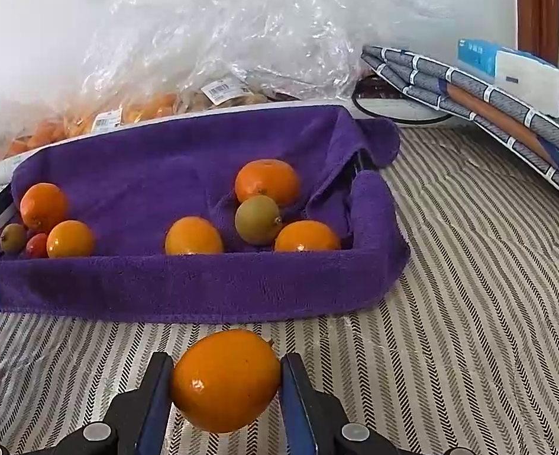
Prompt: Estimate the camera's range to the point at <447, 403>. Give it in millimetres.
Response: about 131 mm

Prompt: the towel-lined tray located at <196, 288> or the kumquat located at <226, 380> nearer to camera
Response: the kumquat

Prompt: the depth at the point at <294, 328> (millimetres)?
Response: about 169 mm

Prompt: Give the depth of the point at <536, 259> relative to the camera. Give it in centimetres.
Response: about 19.1 cm

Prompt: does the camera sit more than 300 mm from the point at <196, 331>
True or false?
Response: false

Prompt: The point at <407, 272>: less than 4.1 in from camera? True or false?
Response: false

